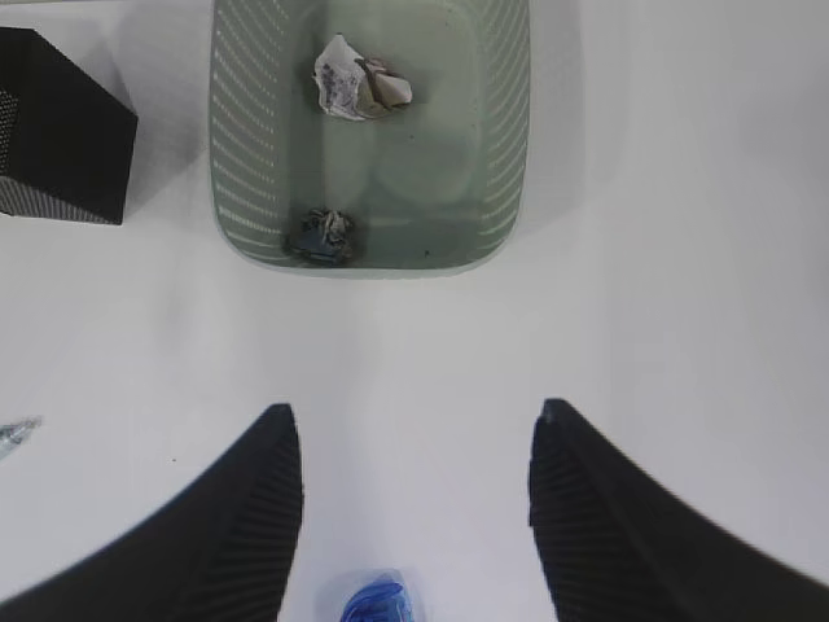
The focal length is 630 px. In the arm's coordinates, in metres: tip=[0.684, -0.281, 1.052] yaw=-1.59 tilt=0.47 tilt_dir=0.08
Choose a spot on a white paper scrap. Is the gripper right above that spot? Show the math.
White paper scrap: at (360, 78)
Going straight down, the gripper lands at: (423, 345)
Offset right in the picture: about -0.036 m
Offset up in the picture: about 0.157 m
Picture right, in the arm's axes = (cos(yaw), sin(yaw)) = (cos(-1.59), sin(-1.59)) = (-0.019, -1.000)
Picture up, in the arm's axes = (-sin(yaw), cos(yaw)) = (1.000, -0.019)
Move = offset right * picture right + offset up * picture up = -0.036 * (-0.019, -1.000) + 0.157 * (1.000, -0.019) = (0.158, 0.033) m
New position = tip + move = (0.684, -0.281) + (0.158, 0.033) = (0.842, -0.248) m
Distance to move = sqrt(0.158^2 + 0.033^2) = 0.161 m
Lined up (within 0.02 m)? 0.161 >= 0.02, so no
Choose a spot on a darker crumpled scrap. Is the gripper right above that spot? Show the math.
Darker crumpled scrap: at (320, 236)
Going straight down, the gripper lands at: (423, 345)
Offset right in the picture: about -0.060 m
Offset up in the picture: about 0.065 m
Picture right, in the arm's axes = (cos(yaw), sin(yaw)) = (cos(-1.59), sin(-1.59)) = (-0.019, -1.000)
Picture up, in the arm's axes = (-sin(yaw), cos(yaw)) = (1.000, -0.019)
Move = offset right * picture right + offset up * picture up = -0.060 * (-0.019, -1.000) + 0.065 * (1.000, -0.019) = (0.066, 0.059) m
New position = tip + move = (0.684, -0.281) + (0.066, 0.059) = (0.750, -0.222) m
Distance to move = sqrt(0.066^2 + 0.059^2) = 0.089 m
Lined up (within 0.02 m)? 0.089 >= 0.02, so no
